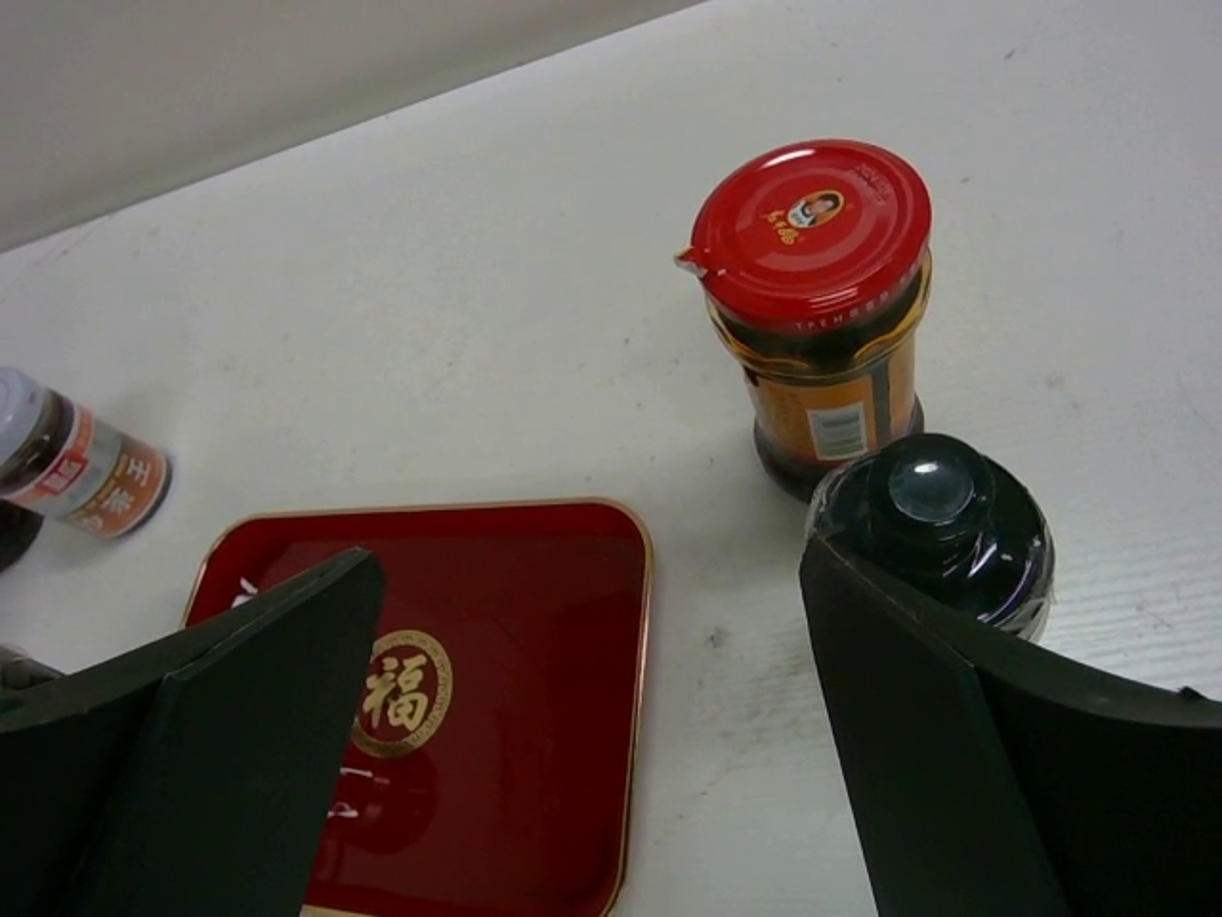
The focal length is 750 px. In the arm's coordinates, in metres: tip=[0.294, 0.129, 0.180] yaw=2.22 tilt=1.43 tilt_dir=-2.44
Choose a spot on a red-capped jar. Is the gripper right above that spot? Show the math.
Red-capped jar: pixel (808, 256)
Where the gripper would land: (750, 728)
Gap right in the picture ~ 0.052 m
Gap up in the picture ~ 0.092 m
Picture right, in the arm's axes = (cos(yaw), sin(yaw)) = (cos(2.22), sin(2.22)) = (-0.605, 0.797)
Picture up, in the arm's axes = (-sin(yaw), cos(yaw)) = (-0.797, -0.605)
Move = gap right * picture right + gap up * picture up = 0.052 * (-0.605, 0.797) + 0.092 * (-0.797, -0.605) = (-0.105, -0.014) m
New position = tip + move = (0.294, 0.129) + (-0.105, -0.014) = (0.189, 0.115) m
Distance to move = sqrt((-0.105)**2 + (-0.014)**2) = 0.106 m
Lined up (within 0.02 m)? 0.106 >= 0.02, so no
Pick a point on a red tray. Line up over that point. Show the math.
Red tray: pixel (482, 803)
Where the gripper would land: (750, 728)
Gap right in the picture ~ -0.109 m
Gap up in the picture ~ -0.021 m
Picture right, in the arm's axes = (cos(yaw), sin(yaw)) = (cos(2.22), sin(2.22)) = (-0.605, 0.797)
Picture up, in the arm's axes = (-sin(yaw), cos(yaw)) = (-0.797, -0.605)
Move = gap right * picture right + gap up * picture up = -0.109 * (-0.605, 0.797) + (-0.021) * (-0.797, -0.605) = (0.083, -0.074) m
New position = tip + move = (0.294, 0.129) + (0.083, -0.074) = (0.377, 0.055) m
Distance to move = sqrt(0.083**2 + (-0.074)**2) = 0.111 m
Already lined up (within 0.02 m)? 0.111 >= 0.02, so no
